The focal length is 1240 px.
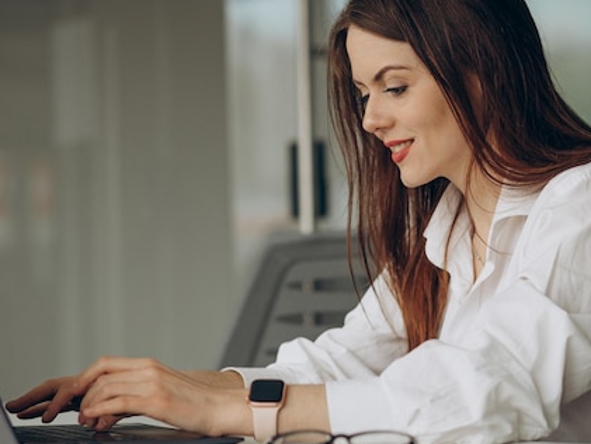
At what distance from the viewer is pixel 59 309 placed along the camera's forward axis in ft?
12.1

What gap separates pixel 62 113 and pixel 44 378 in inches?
31.1

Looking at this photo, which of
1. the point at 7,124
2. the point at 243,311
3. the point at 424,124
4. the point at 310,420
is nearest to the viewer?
the point at 310,420

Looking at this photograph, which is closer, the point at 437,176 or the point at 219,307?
the point at 437,176

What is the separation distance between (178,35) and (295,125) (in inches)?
18.4

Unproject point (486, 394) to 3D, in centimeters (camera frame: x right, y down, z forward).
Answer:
(18, 16, 117)

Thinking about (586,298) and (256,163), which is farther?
(256,163)

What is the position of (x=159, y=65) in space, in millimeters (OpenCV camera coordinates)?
(-422, -485, 3828)

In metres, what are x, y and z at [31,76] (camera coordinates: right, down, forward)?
(-0.78, -0.43, 3.64)

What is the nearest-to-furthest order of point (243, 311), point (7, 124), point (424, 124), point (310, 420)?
point (310, 420)
point (424, 124)
point (243, 311)
point (7, 124)

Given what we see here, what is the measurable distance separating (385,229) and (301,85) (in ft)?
6.19

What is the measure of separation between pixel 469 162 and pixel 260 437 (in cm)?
57

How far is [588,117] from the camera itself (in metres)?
3.12

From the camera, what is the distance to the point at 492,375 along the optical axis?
120 cm

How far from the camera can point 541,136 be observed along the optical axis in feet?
5.20

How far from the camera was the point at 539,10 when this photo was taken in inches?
125

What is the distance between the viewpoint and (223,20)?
3911mm

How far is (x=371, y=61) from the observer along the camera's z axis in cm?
162

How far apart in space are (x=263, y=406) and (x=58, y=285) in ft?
8.34

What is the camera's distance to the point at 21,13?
143 inches

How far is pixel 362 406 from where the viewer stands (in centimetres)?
124

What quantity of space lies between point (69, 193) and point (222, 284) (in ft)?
1.87

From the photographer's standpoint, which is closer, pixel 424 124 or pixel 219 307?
pixel 424 124
